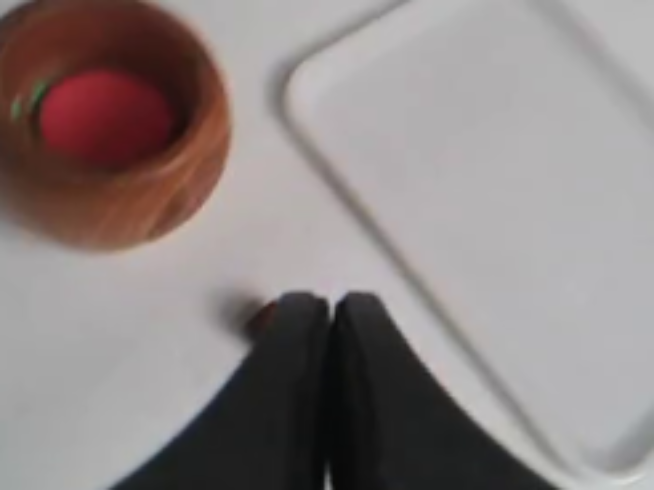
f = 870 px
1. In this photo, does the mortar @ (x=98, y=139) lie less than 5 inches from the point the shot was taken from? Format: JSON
{"result": false}
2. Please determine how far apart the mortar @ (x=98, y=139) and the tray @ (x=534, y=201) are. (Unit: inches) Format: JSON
{"result_in": 10.0}
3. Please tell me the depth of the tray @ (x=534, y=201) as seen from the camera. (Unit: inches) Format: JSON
{"result_in": 19.3}
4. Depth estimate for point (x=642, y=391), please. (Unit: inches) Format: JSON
{"result_in": 18.5}
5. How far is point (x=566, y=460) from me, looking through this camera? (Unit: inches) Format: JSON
{"result_in": 17.5}
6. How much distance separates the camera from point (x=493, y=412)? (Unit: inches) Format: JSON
{"result_in": 17.5}
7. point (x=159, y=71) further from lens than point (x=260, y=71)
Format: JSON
{"result": false}
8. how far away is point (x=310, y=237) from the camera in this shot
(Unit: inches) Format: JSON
{"result_in": 17.6}
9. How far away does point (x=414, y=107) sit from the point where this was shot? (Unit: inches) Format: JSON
{"result_in": 19.3}
